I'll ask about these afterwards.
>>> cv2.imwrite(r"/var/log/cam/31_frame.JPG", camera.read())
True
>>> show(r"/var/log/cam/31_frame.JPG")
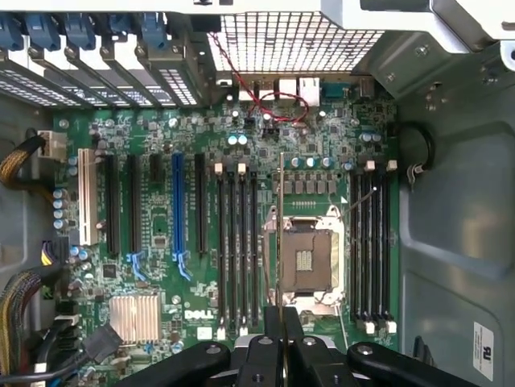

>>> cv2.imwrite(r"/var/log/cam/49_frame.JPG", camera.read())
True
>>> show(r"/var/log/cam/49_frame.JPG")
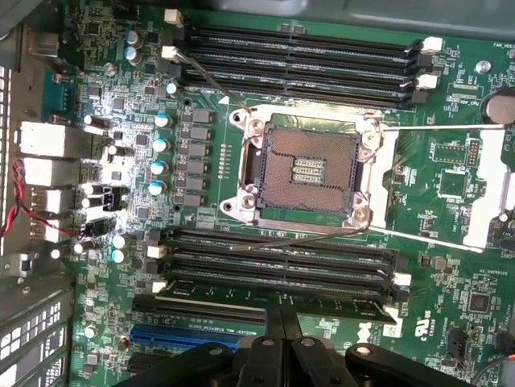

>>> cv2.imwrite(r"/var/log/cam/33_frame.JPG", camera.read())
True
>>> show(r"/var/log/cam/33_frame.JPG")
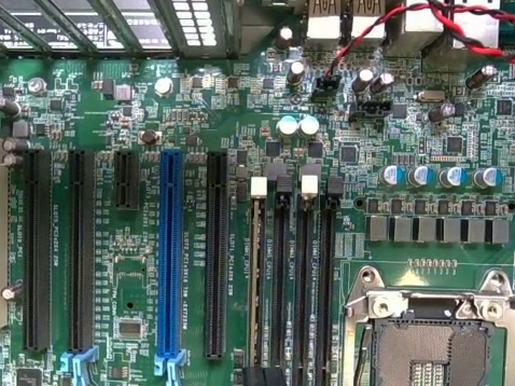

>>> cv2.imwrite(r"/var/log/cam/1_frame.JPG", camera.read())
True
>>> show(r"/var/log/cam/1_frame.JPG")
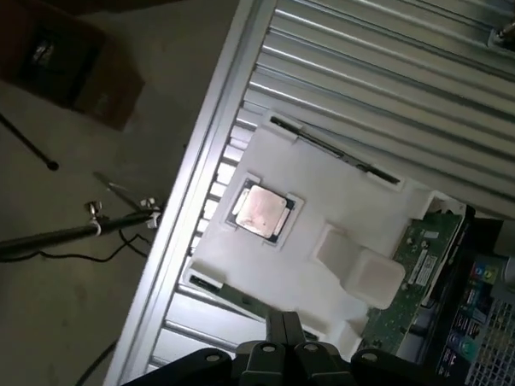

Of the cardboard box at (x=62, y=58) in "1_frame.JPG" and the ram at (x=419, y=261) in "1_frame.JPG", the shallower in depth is the ram.
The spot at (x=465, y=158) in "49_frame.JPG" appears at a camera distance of 19.8 centimetres.
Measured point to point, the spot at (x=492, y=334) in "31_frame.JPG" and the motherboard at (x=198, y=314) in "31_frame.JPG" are 22.8 centimetres apart.
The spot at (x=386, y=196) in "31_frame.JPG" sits 29.9 centimetres from the camera.
